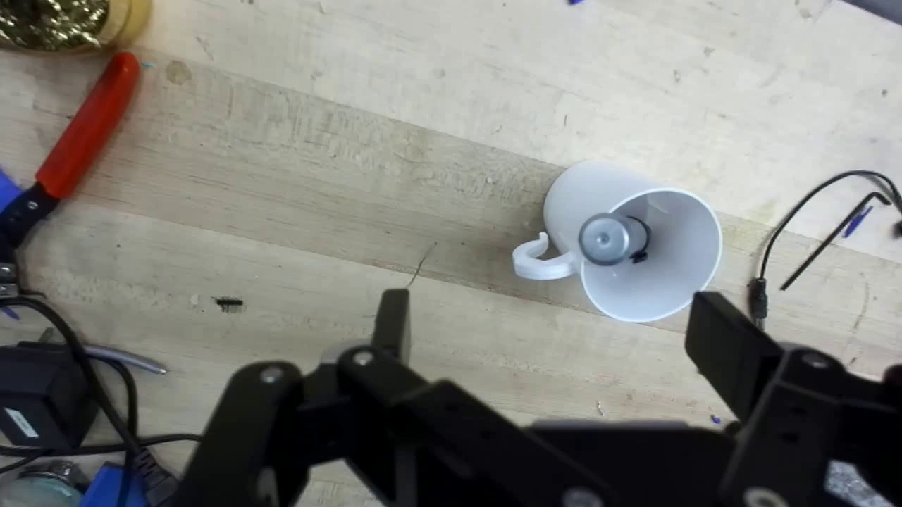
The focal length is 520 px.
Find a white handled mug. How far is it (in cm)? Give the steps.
Location: (640, 289)
Opposite edges: (544, 207), (710, 281)
Size in the image = √((710 - 544)² + (281 - 207)²) = 182 px
True size ≈ 9.9 cm
Depth = focal length × true size / size in the image = 520 × 9.9 / 182 = 28.3 cm
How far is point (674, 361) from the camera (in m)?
0.388
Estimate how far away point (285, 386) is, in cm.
10.2
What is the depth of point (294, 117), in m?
0.288
